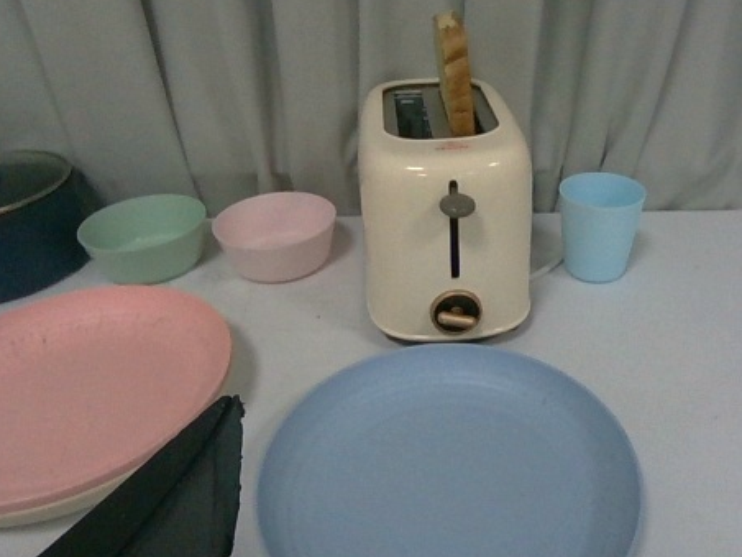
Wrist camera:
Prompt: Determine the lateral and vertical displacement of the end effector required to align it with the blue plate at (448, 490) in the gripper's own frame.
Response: 0.1 inches to the right, then 9.9 inches down.

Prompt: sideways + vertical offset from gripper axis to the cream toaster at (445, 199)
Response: 0.1 inches to the right, then 4.8 inches down.

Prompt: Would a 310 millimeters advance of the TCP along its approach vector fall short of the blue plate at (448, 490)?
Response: No.

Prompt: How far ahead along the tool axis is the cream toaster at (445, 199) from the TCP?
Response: 12.8 inches.

